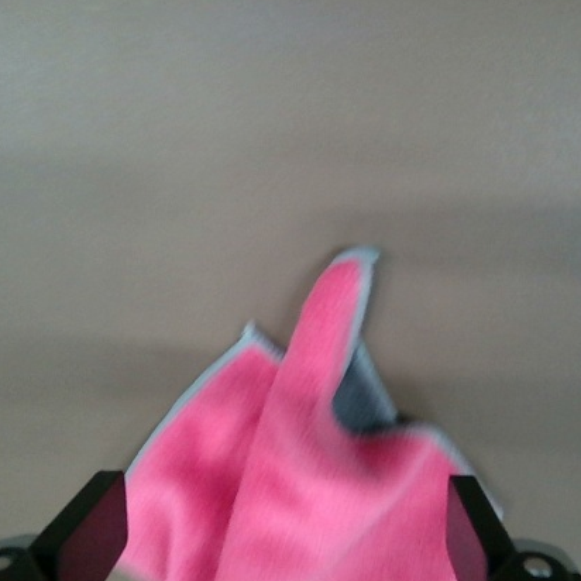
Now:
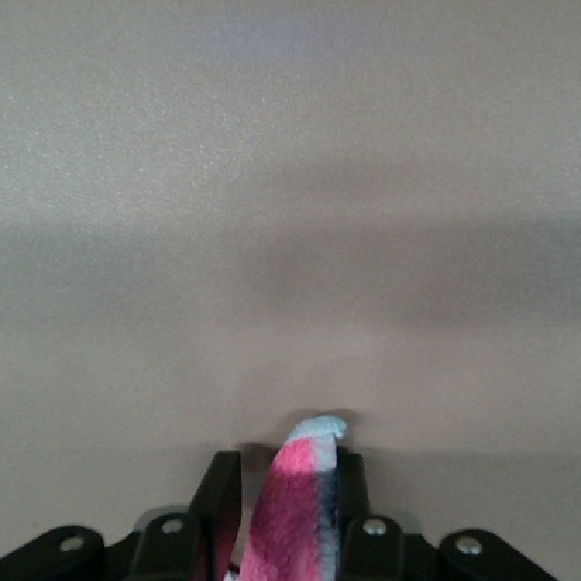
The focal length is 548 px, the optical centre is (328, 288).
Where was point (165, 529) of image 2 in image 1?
on the gripper
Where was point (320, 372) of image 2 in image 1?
[340, 217]
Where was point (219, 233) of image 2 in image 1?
[282, 116]
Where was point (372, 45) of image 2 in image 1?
out of view
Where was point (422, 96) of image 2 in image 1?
[426, 38]
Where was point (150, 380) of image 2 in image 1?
[224, 213]
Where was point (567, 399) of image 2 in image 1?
[494, 248]
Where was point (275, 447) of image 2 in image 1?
[305, 266]
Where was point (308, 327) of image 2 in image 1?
[335, 186]
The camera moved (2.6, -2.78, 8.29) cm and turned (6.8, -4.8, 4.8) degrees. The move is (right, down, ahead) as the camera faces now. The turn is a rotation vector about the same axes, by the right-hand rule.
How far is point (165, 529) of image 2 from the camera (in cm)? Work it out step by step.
In image 1: it moves with the camera, so can't triangulate
Depth: about 11.5 cm
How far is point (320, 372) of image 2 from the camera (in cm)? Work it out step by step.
In image 1: (340, 217)
Lens distortion: small
Corrected for the turn = (340, 217) rotated by (-6.8, 4.8, -4.8) degrees = (383, 280)
Shift in y = 280 - 372 = -92 px
Pixels from centre = 280 - 288 = -8 px
Depth = (focal length * move down - pixels from centre * move ahead) / shift = (548 * (-2.78) - (-8) * 8.29) / (-92) = (-1523.44 - (-66.32)) / (-92) = -1457.12 / (-92) = 15.8 cm
